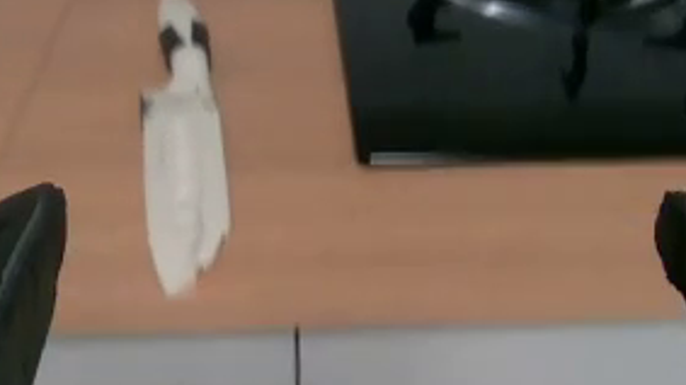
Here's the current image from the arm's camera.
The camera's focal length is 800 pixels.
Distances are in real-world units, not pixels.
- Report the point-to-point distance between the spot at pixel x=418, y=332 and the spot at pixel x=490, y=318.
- 36 mm
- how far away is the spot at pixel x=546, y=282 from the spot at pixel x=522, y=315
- 24 mm
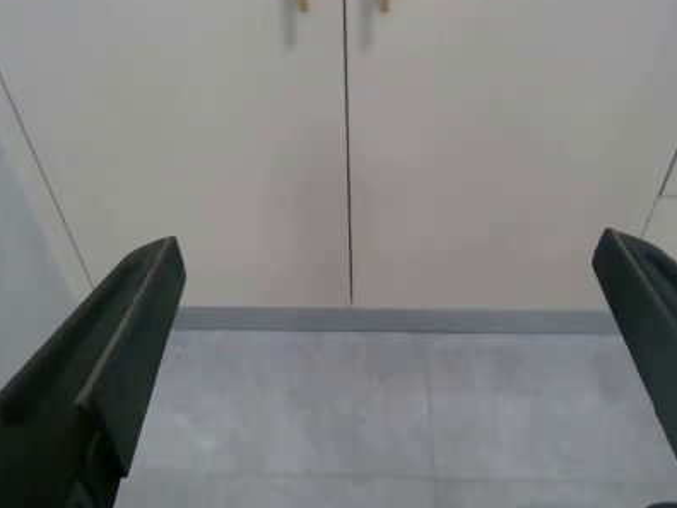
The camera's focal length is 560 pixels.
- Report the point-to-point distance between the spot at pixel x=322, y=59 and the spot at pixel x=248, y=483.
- 547 mm
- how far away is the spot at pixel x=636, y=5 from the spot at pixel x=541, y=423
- 551 mm
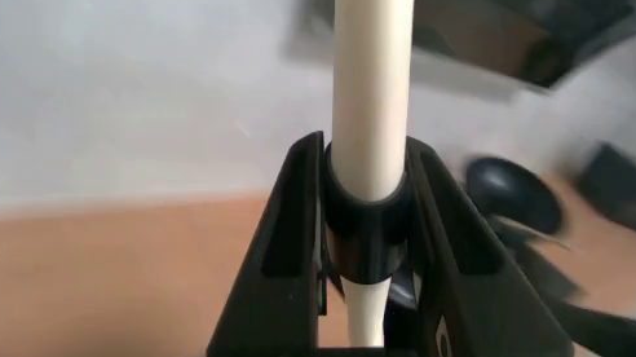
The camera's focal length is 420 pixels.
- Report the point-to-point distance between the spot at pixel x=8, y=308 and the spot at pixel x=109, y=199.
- 189 mm
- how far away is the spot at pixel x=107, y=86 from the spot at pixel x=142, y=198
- 199 mm
